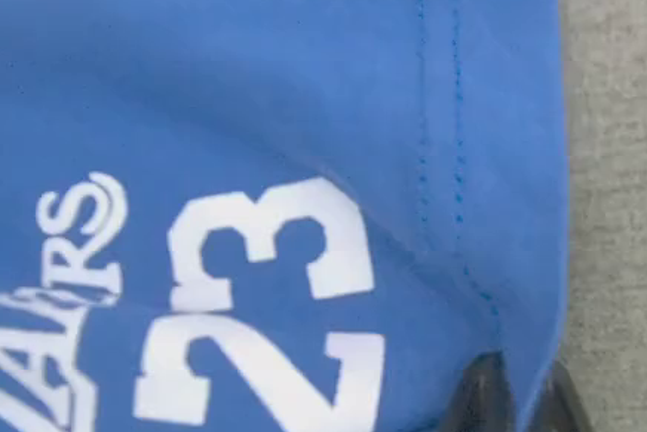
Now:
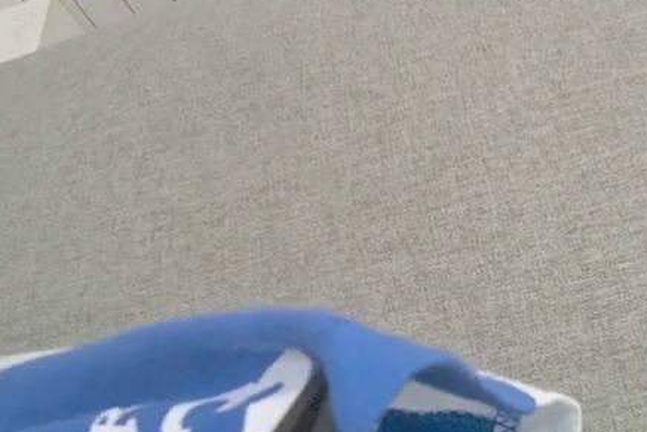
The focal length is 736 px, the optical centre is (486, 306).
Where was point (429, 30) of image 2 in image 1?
out of view
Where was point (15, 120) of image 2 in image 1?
out of view
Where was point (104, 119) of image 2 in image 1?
out of view
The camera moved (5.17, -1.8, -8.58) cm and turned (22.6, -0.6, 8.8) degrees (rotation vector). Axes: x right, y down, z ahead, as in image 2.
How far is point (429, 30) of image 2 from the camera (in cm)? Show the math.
Match in image 1: out of view, so can't triangulate
Estimated depth ~ 27.0 cm
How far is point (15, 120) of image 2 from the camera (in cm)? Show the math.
Match in image 1: out of view, so can't triangulate
Estimated depth ~ 30.0 cm
